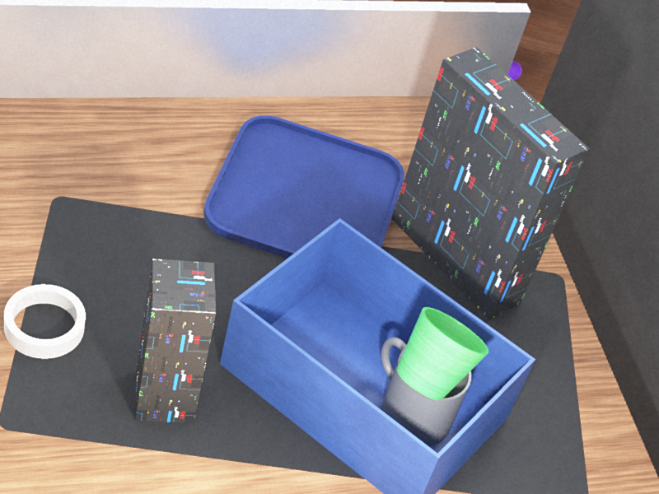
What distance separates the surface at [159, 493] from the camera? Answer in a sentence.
From the viewpoint of this photo, the surface at [159, 493] is 5.1 ft away.
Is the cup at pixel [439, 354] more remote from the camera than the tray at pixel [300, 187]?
Nope
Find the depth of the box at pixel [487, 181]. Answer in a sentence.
The box at pixel [487, 181] lies at roughly 5.7 ft from the camera.
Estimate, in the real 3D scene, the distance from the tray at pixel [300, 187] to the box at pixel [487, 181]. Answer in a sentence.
The box at pixel [487, 181] lies at a distance from the tray at pixel [300, 187] of about 1.0 ft.
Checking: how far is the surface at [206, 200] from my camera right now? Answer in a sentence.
The camera's distance to the surface at [206, 200] comes out to 6.1 ft.
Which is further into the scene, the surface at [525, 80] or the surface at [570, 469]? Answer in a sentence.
Of the surface at [525, 80] and the surface at [570, 469], the one farther from the camera is the surface at [525, 80].
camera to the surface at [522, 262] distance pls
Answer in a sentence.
The surface at [522, 262] is at a depth of 5.8 ft.
